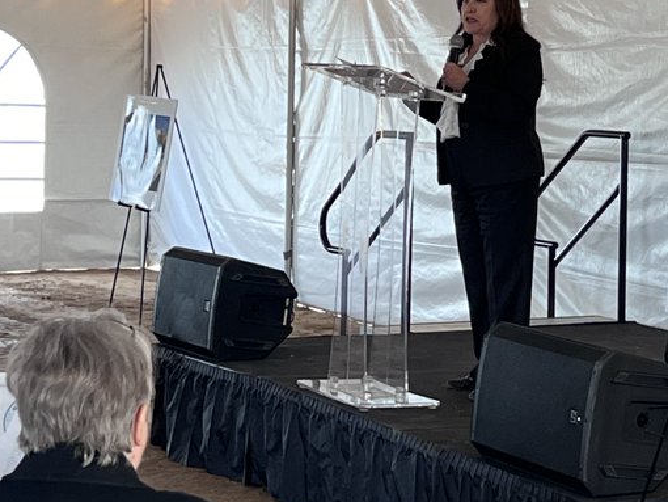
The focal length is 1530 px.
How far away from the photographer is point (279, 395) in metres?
5.47

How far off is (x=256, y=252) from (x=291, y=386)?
5.52 m

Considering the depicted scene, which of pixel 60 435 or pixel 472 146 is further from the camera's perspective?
pixel 472 146

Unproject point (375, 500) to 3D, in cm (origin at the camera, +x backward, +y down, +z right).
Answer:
(-491, 78, 13)

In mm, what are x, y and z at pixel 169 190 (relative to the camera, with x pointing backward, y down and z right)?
(-12388, -488, -1324)

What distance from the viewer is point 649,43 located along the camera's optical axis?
7386 millimetres

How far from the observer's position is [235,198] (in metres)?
11.3

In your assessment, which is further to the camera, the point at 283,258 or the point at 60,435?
the point at 283,258

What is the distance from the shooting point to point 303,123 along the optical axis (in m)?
10.3

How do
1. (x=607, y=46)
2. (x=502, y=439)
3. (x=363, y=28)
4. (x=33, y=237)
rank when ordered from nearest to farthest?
(x=502, y=439), (x=607, y=46), (x=363, y=28), (x=33, y=237)

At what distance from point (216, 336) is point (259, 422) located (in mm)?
484

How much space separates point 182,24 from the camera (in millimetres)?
11879

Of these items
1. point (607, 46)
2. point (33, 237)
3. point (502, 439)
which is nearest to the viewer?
point (502, 439)

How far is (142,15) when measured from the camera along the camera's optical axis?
12.4 m

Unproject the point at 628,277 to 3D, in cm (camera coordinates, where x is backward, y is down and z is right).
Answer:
(-752, 13, 144)

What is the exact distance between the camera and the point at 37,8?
12.0 metres

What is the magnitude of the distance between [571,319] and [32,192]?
6.28 m

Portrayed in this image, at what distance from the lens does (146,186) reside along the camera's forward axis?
991 cm

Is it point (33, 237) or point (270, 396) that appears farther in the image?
point (33, 237)

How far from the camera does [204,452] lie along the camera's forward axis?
5997 mm

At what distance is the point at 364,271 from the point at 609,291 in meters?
2.89

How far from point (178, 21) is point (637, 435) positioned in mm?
8501

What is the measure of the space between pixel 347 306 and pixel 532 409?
47.8 inches
